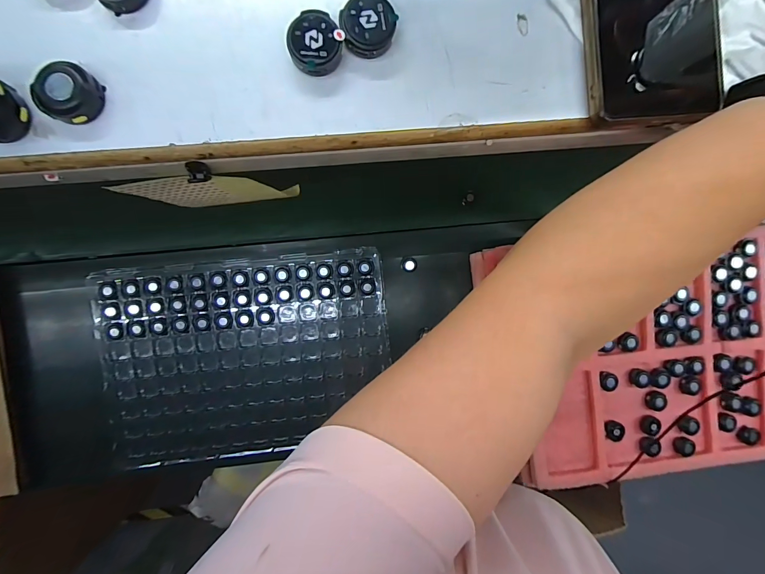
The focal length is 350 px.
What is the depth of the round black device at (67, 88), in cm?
18.9
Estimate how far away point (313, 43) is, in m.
0.191
